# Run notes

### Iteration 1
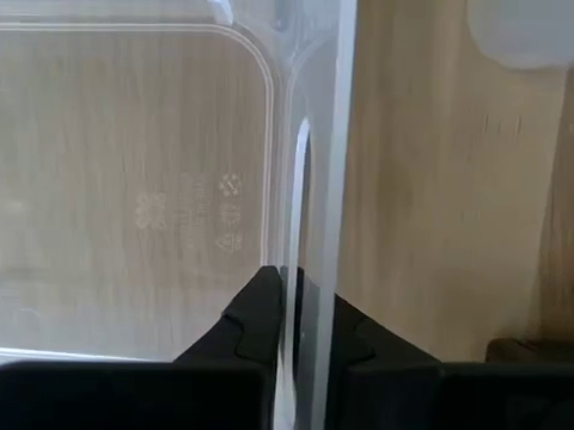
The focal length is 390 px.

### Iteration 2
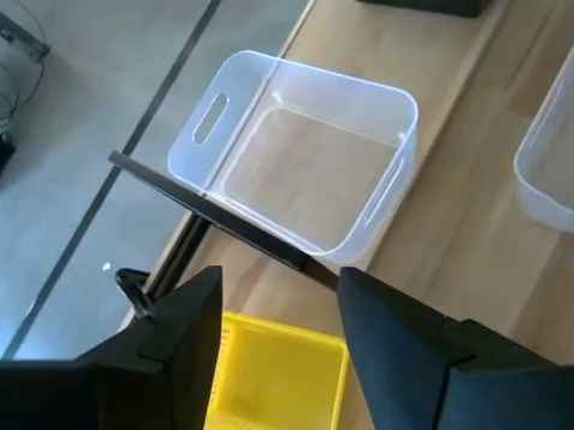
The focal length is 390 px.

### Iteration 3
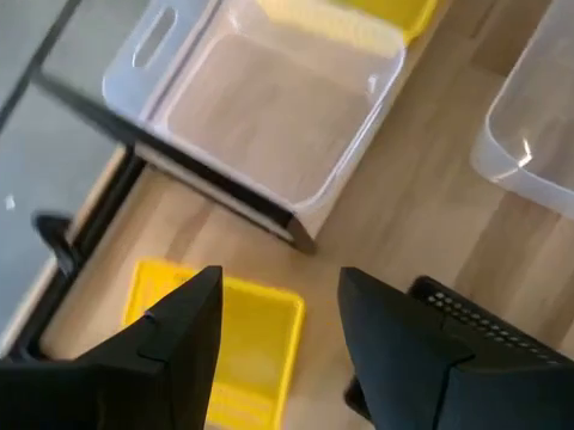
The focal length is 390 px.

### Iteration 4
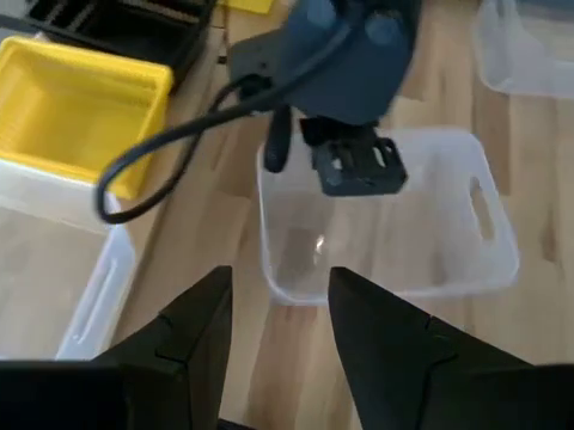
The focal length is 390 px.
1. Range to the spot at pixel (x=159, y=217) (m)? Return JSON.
{"result_m": 0.367}
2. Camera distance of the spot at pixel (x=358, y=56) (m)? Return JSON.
{"result_m": 0.212}
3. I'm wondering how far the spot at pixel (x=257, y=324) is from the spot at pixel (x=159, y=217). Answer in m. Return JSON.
{"result_m": 0.138}
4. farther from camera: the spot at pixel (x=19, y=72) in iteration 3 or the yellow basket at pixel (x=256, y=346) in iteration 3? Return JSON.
{"result": "spot at pixel (x=19, y=72) in iteration 3"}
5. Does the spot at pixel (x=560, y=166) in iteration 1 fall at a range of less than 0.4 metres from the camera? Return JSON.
{"result": true}
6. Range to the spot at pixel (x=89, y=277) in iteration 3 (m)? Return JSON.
{"result_m": 0.417}
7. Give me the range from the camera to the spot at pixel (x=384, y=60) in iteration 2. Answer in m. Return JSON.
{"result_m": 0.412}
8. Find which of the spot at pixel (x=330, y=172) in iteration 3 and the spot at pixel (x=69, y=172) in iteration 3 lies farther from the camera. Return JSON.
{"result": "spot at pixel (x=69, y=172) in iteration 3"}
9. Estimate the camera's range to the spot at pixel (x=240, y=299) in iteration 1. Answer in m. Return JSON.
{"result_m": 0.082}
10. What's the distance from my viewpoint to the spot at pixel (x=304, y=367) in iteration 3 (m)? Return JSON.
{"result_m": 0.358}
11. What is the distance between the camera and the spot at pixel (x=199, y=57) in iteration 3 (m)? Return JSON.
{"result_m": 0.378}
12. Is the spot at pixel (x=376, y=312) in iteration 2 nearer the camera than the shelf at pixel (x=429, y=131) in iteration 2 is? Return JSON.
{"result": true}
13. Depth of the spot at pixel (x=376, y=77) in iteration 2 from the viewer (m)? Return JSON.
{"result_m": 0.409}
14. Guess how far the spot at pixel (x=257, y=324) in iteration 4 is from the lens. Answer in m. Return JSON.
{"result_m": 0.354}
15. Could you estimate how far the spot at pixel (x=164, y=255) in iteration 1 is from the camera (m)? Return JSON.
{"result_m": 0.178}
